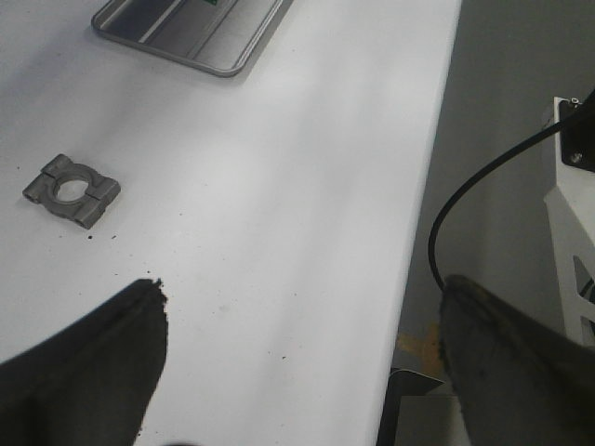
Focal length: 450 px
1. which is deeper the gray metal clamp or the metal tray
the metal tray
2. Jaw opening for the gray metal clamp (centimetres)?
5.1 centimeters
